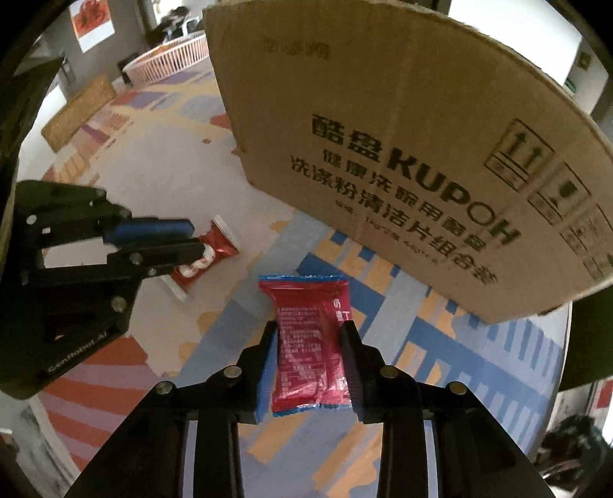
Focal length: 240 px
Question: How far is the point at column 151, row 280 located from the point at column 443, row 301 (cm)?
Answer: around 23.6 centimeters

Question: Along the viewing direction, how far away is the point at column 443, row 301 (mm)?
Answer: around 160 millimeters

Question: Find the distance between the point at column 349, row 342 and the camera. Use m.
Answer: around 0.095 meters

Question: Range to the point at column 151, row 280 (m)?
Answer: around 0.165 meters

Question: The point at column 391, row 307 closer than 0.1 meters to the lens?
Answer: no

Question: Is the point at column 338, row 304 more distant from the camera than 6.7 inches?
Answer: no

